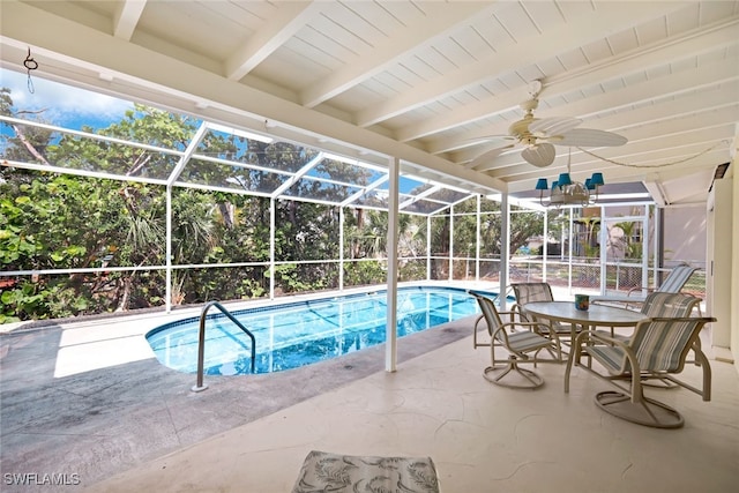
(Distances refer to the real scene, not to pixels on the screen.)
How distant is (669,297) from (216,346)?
6.52 metres

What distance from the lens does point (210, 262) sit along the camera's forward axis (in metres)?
7.88

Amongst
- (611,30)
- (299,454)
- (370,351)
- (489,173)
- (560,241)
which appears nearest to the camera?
(611,30)

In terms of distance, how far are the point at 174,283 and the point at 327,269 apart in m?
3.94

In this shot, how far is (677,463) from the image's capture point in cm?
225

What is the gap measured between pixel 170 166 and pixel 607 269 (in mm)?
10786

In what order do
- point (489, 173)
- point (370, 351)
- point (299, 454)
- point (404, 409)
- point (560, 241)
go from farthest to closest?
point (560, 241) > point (489, 173) > point (370, 351) > point (404, 409) > point (299, 454)

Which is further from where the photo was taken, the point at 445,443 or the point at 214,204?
the point at 214,204

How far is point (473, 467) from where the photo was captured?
2.21 m

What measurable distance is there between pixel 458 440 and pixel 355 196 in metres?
6.87

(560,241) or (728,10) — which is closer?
(728,10)

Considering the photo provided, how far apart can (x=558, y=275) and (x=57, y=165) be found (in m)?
12.0

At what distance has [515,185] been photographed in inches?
253

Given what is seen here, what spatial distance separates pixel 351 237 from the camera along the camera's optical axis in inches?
402

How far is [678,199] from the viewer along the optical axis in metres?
7.95

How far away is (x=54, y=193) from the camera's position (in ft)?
19.6

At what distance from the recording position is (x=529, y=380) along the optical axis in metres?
3.65

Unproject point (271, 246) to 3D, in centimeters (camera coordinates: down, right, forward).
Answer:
(0, -241, 826)

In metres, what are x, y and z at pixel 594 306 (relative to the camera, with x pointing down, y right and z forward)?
(0.74, 2.79, 4.15)

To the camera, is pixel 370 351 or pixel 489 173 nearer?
pixel 370 351

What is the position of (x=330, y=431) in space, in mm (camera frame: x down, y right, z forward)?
(1446, -303, 2621)

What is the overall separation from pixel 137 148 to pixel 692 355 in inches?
335

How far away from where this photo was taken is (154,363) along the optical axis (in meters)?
4.09
